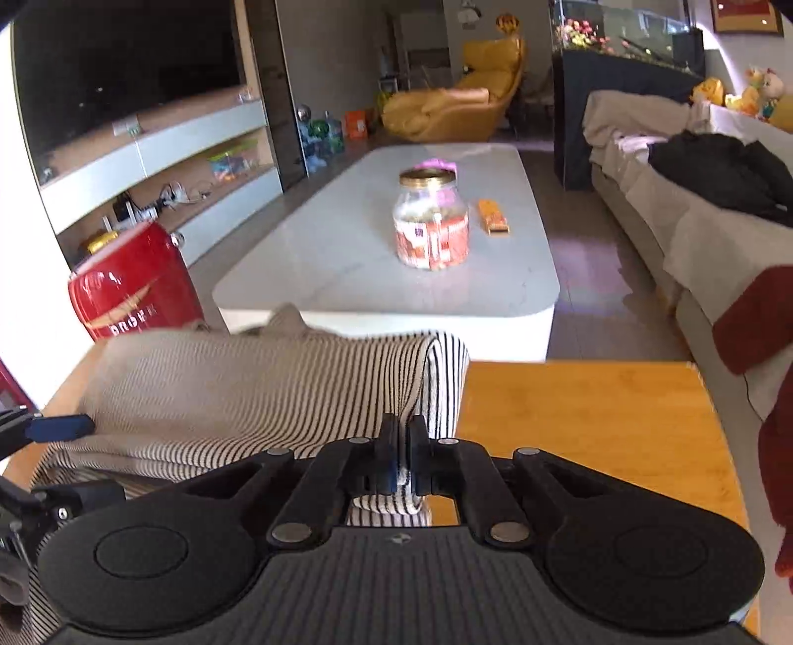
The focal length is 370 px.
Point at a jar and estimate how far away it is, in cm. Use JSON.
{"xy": [430, 214], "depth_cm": 53.1}
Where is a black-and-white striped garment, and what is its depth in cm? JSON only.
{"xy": [177, 406], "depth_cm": 16.7}
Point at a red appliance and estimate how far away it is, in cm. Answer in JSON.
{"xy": [133, 285], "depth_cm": 51.6}
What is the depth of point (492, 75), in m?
1.875
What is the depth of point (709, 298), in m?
0.669
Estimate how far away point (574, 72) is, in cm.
150.9
